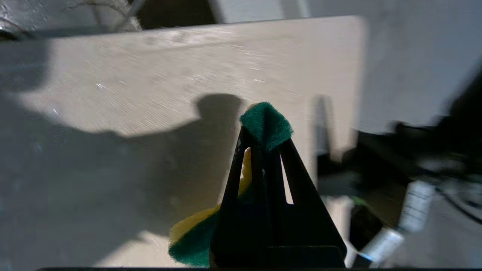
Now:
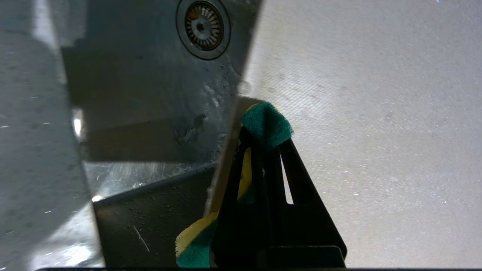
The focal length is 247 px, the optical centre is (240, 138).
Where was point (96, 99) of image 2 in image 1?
out of view
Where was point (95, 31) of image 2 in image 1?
out of view
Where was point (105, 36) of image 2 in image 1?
out of view
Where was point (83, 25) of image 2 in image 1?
out of view
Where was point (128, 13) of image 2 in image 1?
out of view
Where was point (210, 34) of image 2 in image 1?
out of view
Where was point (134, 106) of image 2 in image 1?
out of view
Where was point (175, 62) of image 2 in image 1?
out of view
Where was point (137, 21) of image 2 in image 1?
out of view
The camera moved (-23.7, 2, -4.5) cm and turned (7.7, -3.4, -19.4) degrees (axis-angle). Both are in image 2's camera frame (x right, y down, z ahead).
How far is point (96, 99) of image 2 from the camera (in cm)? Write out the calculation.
Same point in image 1: out of view, so can't triangulate
Depth ≈ 34.4 cm
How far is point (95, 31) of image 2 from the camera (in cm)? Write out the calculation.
Same point in image 1: out of view, so can't triangulate
Depth ≈ 32.8 cm
